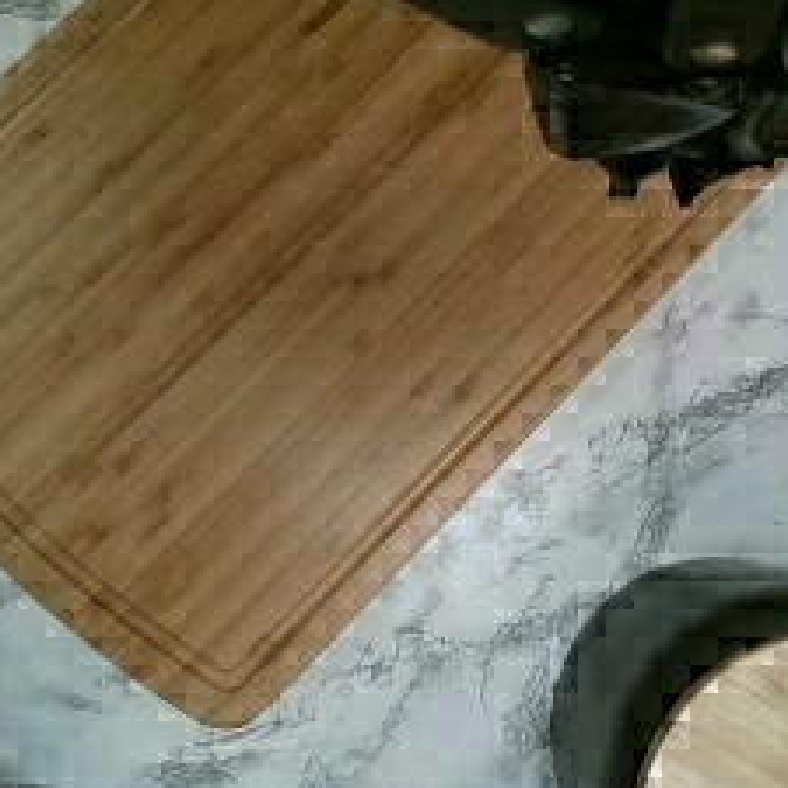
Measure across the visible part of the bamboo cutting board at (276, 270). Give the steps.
True size: about 29.2 cm
Edge pixels: (42, 46), (485, 470)
Size in the image = sqrt((485 - 42)^2 + (470 - 46)^2) = 613 px
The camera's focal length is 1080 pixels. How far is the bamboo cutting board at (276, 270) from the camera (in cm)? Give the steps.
Distance from the camera = focal length * true size / size in the image = 1080 * 29.2 / 613 = 51.4 cm
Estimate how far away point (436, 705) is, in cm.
50.4
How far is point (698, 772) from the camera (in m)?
0.361
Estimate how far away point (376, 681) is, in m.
0.503
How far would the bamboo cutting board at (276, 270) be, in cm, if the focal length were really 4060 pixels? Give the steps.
Distance from the camera = focal length * true size / size in the image = 4060 * 29.2 / 613 = 193.4 cm
